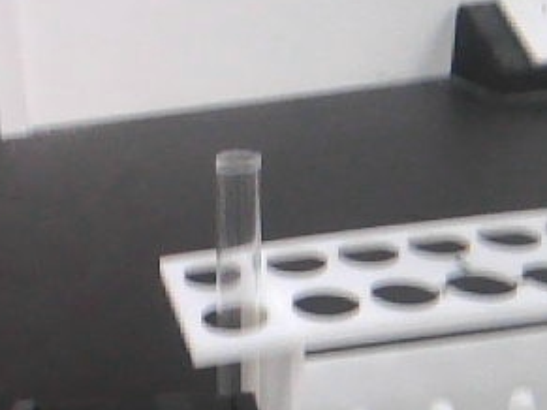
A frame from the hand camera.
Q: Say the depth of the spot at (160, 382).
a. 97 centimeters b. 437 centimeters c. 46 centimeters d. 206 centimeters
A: c. 46 centimeters
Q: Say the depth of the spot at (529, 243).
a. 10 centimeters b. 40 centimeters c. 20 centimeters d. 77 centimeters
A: b. 40 centimeters
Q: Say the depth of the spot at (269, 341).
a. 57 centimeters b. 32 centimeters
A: b. 32 centimeters
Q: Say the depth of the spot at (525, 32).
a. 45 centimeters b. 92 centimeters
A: b. 92 centimeters
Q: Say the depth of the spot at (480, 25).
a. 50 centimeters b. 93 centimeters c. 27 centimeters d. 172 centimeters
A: b. 93 centimeters
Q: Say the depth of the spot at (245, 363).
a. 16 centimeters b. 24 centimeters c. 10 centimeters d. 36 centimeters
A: d. 36 centimeters
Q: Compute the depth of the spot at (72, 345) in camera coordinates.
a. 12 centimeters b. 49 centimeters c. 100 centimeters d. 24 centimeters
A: b. 49 centimeters
